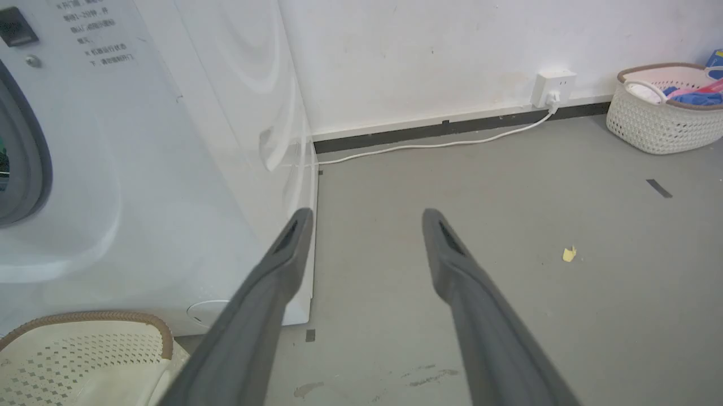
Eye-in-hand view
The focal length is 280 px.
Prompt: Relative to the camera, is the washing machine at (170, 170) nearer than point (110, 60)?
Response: No.

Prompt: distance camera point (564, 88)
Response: 74.6 cm.

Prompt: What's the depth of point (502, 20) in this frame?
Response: Looks like 64.4 cm.

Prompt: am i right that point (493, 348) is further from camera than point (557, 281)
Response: No.

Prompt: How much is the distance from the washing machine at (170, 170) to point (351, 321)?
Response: That's roughly 37.9 cm.

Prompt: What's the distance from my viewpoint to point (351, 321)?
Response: That's 48.4 cm.

